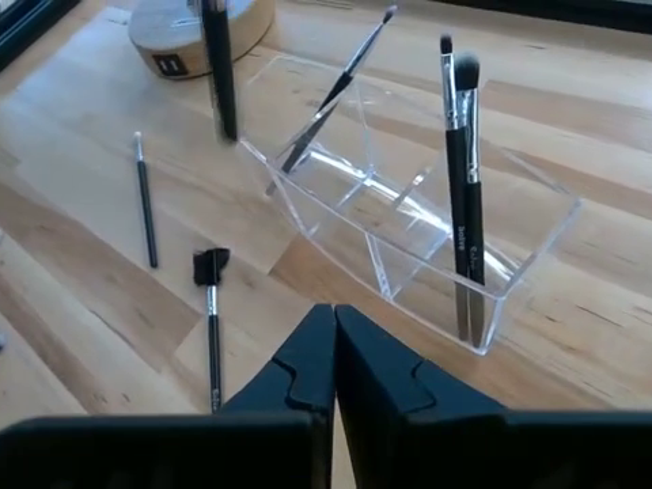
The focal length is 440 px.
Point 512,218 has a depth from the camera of 265 millimeters.
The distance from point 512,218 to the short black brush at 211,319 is 192 millimeters.
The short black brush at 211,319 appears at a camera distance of 270 millimeters.
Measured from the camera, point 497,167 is 284 millimeters away.
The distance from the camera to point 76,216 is 346 millimeters.
